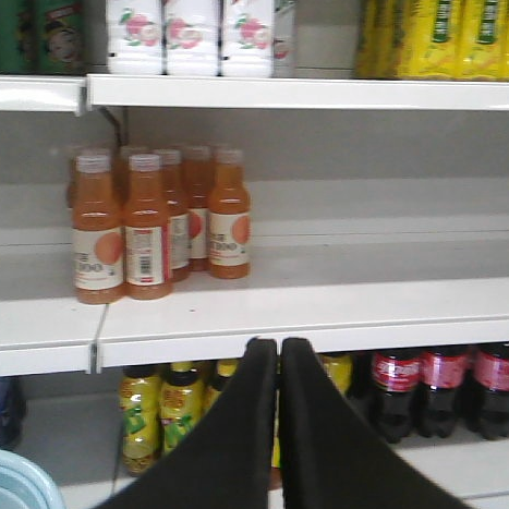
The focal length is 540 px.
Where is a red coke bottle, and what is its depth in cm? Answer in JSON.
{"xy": [395, 366], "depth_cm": 87.2}
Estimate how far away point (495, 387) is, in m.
0.901
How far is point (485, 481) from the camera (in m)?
0.845
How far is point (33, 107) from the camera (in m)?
0.523
